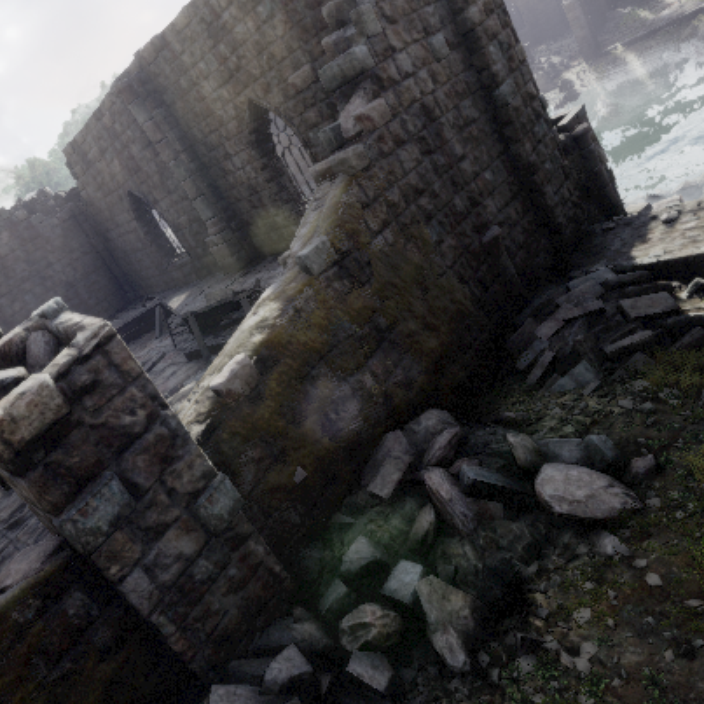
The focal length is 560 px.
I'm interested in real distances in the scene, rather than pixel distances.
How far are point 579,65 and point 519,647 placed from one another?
38966 mm

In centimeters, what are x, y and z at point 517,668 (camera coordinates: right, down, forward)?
(136, 262, 507)

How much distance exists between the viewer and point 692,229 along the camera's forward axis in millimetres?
10175

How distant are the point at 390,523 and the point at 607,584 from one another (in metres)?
2.16

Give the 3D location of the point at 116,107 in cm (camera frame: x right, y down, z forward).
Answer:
(-770, -799, 1698)

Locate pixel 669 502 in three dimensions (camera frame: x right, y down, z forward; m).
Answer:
(3.09, 1.44, 5.98)

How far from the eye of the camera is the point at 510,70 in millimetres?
10284

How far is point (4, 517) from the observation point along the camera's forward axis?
9688 mm

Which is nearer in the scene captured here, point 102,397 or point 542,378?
point 102,397

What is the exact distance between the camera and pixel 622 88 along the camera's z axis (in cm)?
3143

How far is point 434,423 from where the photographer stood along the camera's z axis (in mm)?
7688

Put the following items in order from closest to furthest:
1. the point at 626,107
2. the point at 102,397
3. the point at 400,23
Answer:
the point at 102,397 < the point at 400,23 < the point at 626,107

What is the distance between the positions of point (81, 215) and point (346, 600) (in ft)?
74.5

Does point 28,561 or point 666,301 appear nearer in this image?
point 28,561

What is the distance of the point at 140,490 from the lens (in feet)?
16.8

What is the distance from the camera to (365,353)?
25.5 feet

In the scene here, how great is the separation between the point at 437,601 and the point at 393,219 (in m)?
5.19

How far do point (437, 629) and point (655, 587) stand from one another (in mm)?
1911

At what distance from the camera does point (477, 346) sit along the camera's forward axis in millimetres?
9583

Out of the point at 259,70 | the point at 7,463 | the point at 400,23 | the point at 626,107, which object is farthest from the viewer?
the point at 626,107

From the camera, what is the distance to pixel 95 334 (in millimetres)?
4852

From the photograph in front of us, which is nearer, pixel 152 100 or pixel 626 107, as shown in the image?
pixel 152 100

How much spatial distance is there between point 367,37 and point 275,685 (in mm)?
8371
